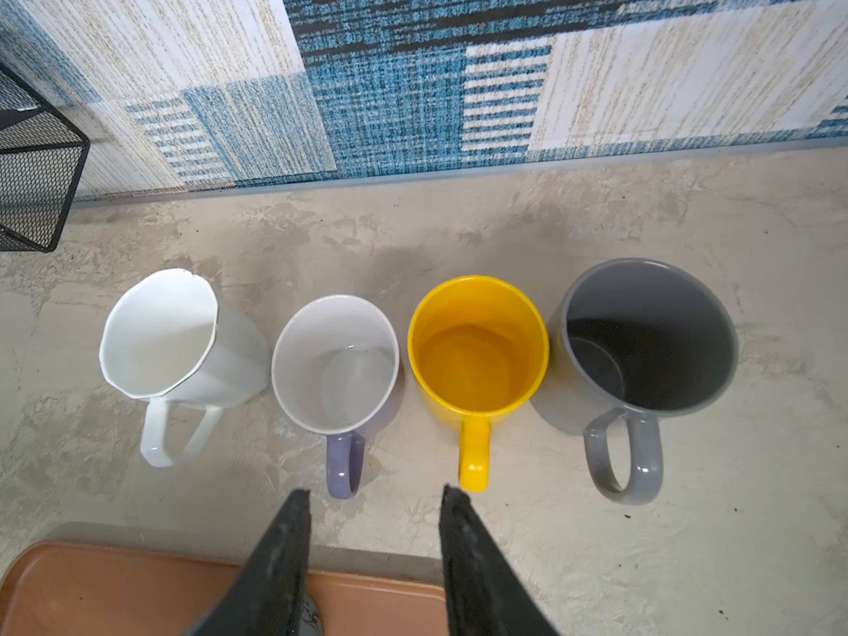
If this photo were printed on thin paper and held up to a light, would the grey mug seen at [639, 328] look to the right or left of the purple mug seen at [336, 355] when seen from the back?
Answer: left
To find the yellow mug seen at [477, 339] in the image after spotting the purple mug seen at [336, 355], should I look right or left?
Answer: right
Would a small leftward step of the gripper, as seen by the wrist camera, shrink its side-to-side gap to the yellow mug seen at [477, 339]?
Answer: no
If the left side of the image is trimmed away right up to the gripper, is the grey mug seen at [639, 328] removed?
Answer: no
